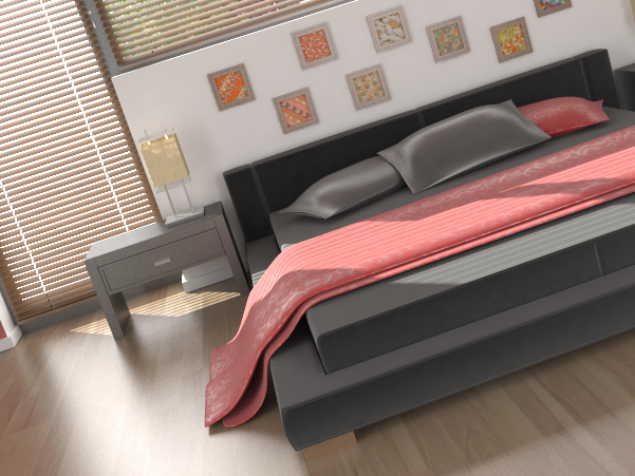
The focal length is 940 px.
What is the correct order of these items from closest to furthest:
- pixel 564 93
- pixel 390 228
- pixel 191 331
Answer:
pixel 390 228 < pixel 191 331 < pixel 564 93

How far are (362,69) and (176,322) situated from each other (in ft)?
5.41

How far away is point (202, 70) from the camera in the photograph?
4883 mm

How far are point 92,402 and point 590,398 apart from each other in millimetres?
2131

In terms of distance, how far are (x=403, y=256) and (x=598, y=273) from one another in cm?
66

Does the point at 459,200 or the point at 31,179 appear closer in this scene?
the point at 459,200

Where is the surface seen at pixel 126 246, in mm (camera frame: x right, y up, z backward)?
(-922, -40, -4584)

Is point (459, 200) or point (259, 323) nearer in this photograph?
point (259, 323)

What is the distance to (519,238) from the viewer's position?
314 centimetres

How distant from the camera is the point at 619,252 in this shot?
2.90 m

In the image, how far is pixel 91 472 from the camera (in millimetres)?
3214

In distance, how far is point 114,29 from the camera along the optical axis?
506cm

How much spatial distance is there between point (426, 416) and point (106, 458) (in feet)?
3.87

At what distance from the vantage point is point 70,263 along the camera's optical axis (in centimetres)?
528

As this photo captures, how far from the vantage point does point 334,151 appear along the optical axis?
487 centimetres

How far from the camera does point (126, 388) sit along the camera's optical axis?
3913mm

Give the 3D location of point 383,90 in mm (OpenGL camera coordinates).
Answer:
(353, 796, -5015)

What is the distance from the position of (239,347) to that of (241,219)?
124 centimetres

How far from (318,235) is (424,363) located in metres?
1.41

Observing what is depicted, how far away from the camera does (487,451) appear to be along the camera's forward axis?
250 cm

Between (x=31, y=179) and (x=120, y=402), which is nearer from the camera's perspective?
(x=120, y=402)

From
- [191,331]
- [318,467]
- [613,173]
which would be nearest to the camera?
[318,467]

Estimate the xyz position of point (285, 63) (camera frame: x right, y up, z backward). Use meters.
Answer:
(-0.17, 0.92, -4.93)
